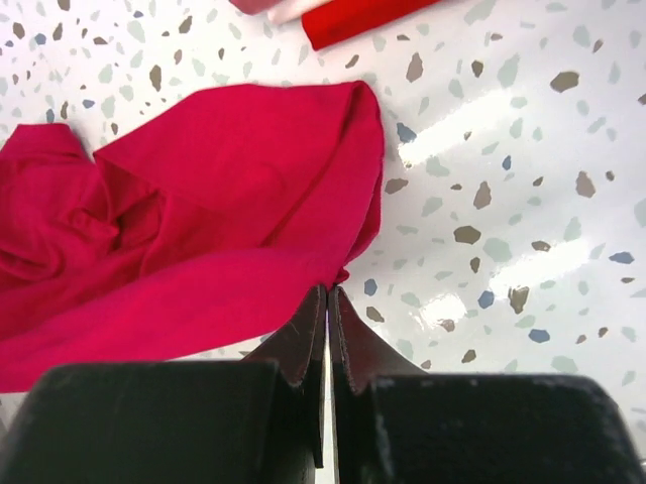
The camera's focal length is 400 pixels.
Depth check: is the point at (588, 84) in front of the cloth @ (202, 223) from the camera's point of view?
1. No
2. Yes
2
